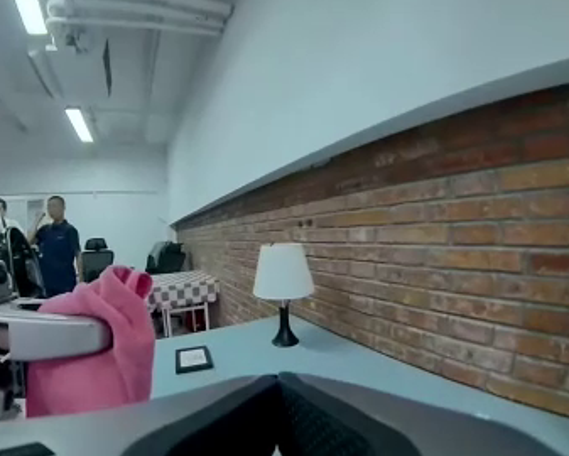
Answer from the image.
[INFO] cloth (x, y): (88, 384)
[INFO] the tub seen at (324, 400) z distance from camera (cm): tub not found
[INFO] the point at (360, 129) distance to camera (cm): 62
